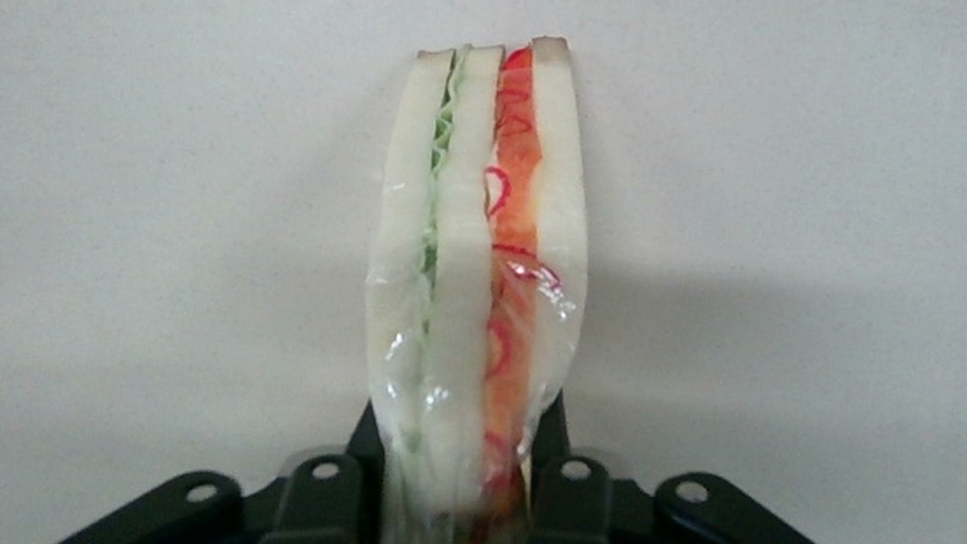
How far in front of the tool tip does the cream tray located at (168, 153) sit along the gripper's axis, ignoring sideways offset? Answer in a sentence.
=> Looking down the gripper's axis, the fingertips are behind the cream tray located at (168, 153) by 5.5 cm.
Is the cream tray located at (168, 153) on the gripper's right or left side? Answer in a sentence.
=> To center on the cream tray located at (168, 153), the arm must translate left.
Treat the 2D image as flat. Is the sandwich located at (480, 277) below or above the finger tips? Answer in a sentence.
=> In the 2D image, the sandwich located at (480, 277) is above the finger tips.
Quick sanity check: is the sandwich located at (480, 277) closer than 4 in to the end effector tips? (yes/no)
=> Yes.
